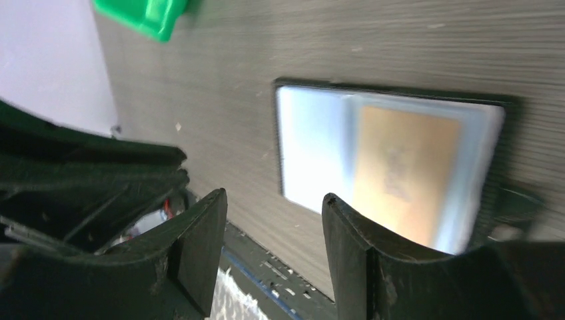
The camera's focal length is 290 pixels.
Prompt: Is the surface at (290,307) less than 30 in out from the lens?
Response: Yes.

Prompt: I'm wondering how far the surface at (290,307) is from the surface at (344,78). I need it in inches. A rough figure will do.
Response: 10 in.

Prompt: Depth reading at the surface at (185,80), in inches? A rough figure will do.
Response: 14 in.

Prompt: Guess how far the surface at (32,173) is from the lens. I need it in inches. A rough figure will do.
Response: 6 in.

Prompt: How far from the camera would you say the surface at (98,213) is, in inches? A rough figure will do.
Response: 7 in.

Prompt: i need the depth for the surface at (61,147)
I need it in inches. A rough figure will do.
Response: 7 in.

